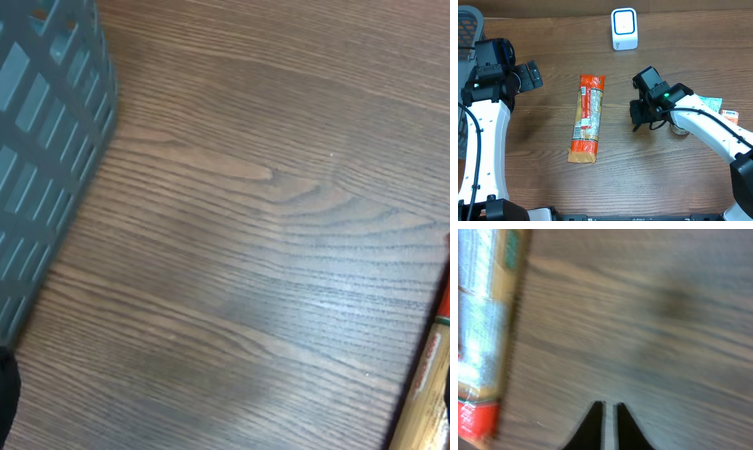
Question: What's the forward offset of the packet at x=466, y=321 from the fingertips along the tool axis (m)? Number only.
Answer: 0.083

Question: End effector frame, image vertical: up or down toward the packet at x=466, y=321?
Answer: up

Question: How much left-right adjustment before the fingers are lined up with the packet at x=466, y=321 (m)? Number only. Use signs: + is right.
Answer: -0.121

